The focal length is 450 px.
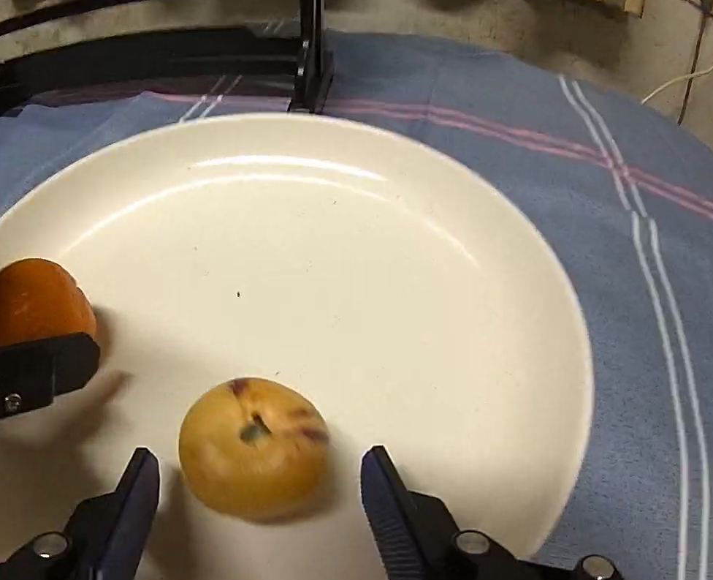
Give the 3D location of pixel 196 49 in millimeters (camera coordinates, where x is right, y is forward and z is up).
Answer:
(-110, 292, 187)

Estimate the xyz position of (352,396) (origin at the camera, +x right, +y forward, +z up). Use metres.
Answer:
(-0.001, 0.152, -0.036)

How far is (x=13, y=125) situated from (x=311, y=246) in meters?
0.323

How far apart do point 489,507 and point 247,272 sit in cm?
13.3

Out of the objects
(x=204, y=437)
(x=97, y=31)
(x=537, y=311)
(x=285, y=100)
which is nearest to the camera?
(x=204, y=437)

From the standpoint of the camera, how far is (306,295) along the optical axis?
0.596 ft

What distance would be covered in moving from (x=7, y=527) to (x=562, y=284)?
0.210m

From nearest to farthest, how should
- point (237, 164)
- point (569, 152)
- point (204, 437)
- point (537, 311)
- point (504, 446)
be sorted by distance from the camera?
point (204, 437) → point (504, 446) → point (537, 311) → point (237, 164) → point (569, 152)

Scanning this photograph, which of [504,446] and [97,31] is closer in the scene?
[504,446]

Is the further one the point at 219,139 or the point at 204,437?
the point at 219,139

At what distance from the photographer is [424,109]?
0.303m

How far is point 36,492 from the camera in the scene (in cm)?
10.7

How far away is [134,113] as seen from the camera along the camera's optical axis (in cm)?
30.1

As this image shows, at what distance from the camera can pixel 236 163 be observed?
8.84 inches

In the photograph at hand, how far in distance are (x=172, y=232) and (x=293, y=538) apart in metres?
0.148

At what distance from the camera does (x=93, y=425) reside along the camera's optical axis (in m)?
0.132

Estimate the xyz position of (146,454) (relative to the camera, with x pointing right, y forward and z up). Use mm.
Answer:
(-52, 99, -41)

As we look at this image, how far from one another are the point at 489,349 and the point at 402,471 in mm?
57

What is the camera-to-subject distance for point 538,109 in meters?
0.322

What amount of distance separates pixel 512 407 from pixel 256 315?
0.102m

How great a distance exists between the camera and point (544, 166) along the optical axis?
10.30 inches

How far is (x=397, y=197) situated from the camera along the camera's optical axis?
0.212m

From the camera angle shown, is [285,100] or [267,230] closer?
[267,230]
